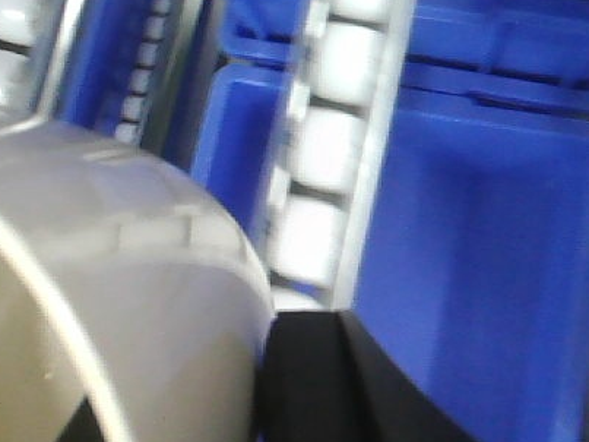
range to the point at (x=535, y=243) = 746 millimeters.
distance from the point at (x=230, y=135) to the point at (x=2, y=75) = 420 millimeters.
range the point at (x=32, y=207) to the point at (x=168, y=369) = 24 millimeters.
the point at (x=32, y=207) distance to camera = 78 millimeters.
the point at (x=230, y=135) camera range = 700 millimeters.
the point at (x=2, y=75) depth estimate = 285 millimeters.
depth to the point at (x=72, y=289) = 73 millimeters.
